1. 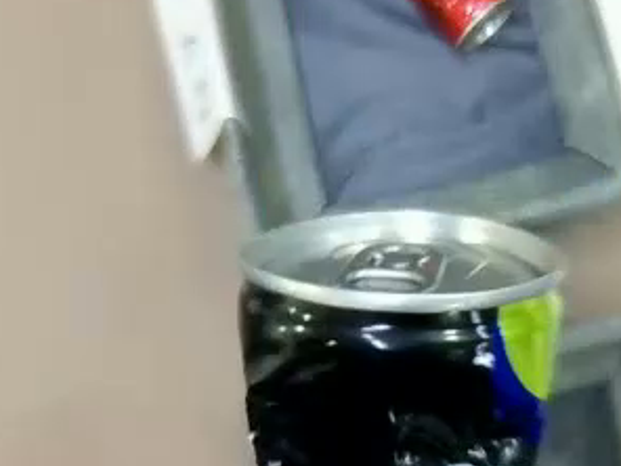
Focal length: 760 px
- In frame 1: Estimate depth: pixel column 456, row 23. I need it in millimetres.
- 448 mm
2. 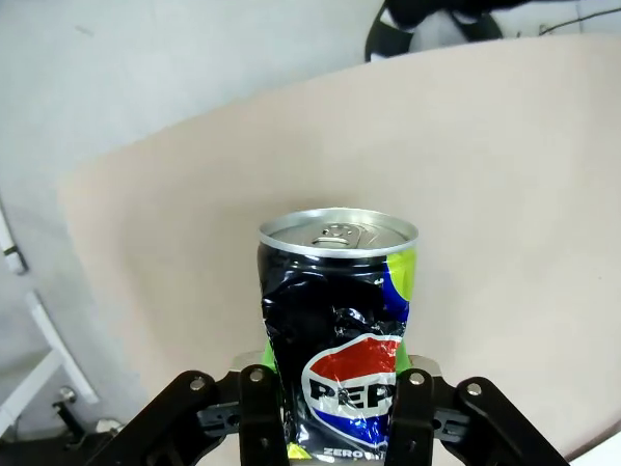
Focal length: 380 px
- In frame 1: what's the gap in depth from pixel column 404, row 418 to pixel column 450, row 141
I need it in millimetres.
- 382 mm
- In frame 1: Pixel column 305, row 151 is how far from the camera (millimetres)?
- 504 mm
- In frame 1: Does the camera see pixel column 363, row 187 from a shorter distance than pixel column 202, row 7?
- No
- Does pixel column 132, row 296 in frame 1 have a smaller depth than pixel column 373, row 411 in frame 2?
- No
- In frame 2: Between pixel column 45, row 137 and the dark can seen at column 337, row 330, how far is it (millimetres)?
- 1210 mm
